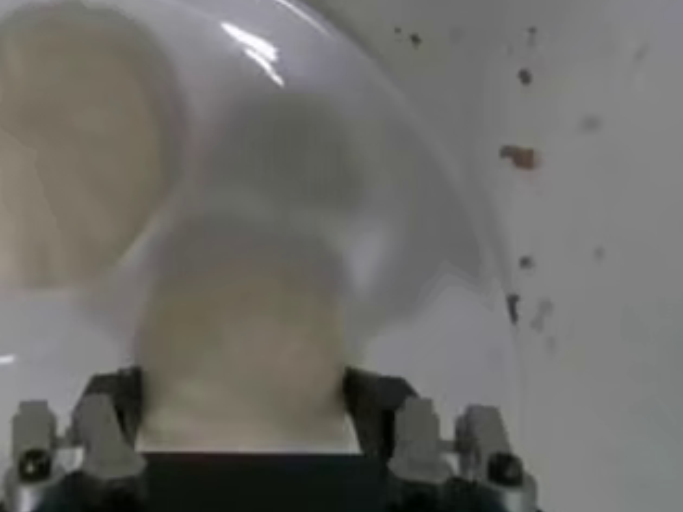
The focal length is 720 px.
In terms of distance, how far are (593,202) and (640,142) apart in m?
0.03

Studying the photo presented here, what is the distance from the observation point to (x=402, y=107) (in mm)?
245

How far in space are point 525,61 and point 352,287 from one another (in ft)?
0.34

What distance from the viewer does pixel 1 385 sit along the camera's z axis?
0.740 ft

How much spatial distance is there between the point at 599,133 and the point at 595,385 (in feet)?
0.30

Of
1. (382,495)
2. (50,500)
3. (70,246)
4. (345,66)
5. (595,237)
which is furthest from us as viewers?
(595,237)

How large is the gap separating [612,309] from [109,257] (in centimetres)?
18.6

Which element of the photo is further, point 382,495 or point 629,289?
point 629,289

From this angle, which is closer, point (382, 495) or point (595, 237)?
point (382, 495)

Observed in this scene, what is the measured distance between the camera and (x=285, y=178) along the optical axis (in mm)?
245

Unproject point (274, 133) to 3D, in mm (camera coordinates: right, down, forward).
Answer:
(-23, -41, 242)

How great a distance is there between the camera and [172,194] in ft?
0.78

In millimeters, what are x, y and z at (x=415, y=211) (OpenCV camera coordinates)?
(24, -15, 254)

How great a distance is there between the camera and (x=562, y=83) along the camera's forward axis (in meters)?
0.28

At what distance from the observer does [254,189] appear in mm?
243

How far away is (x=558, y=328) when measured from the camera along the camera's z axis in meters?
0.28

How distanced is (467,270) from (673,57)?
0.383 feet

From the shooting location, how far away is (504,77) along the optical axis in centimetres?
27.3

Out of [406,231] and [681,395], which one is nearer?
[406,231]

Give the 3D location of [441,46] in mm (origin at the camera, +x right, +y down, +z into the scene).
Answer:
(35, -75, 265)

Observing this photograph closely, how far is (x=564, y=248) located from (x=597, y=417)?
0.209 ft

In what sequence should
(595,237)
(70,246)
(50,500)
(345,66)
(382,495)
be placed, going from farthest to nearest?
1. (595,237)
2. (345,66)
3. (70,246)
4. (382,495)
5. (50,500)

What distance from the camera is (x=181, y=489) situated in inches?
6.00
